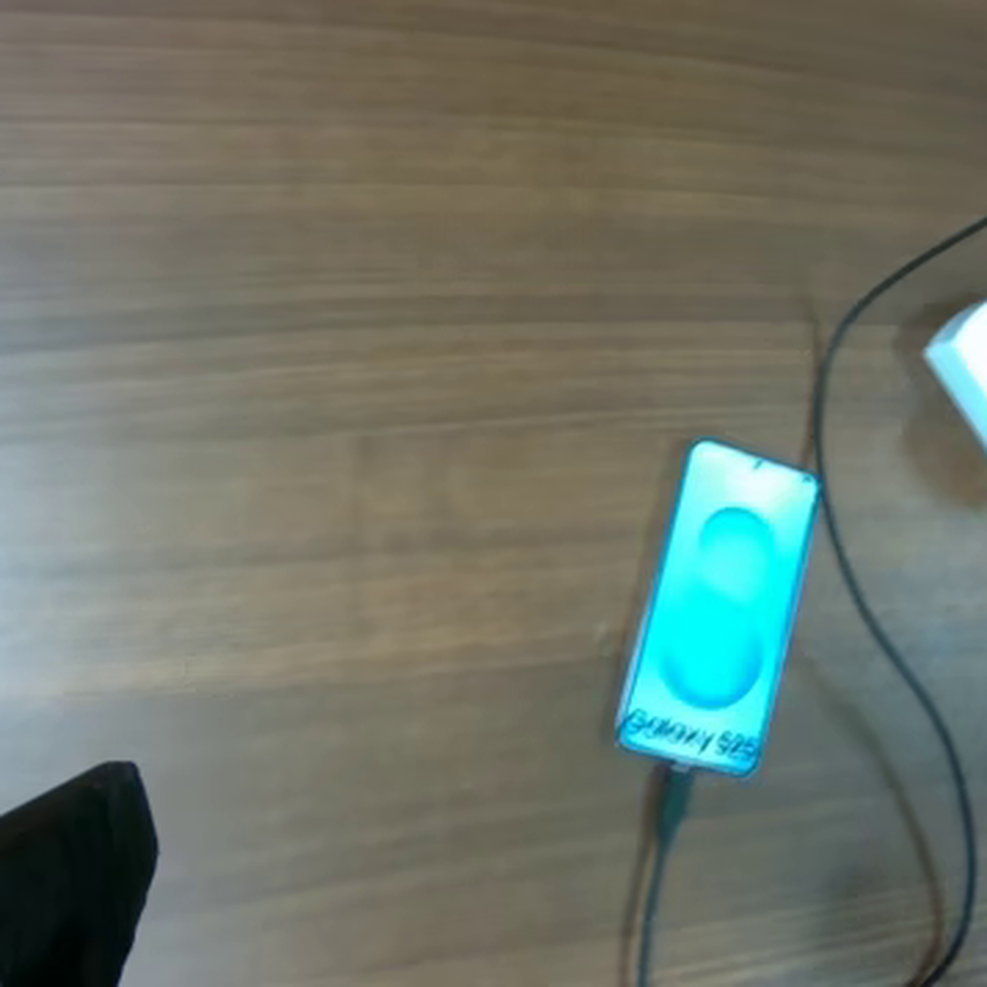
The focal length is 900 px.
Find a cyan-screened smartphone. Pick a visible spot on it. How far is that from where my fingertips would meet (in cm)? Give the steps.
Where the fingertips would meet: pixel (585, 810), depth ≈ 9.5 cm
Cyan-screened smartphone: pixel (718, 618), depth ≈ 41.5 cm
Forward = object depth − fingertip depth = 41.5 − 9.5 = 32.0 cm
Right of the fingertips ≈ 5.8 cm
Down from the fingertips ≈ 2.4 cm
Straight-line distance = √(forward² + right² + down²) = √(32.0² + 5.8² + 2.4²) = 32.6 cm
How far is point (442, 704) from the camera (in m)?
0.384
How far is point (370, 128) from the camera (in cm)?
40.1
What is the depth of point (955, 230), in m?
0.487
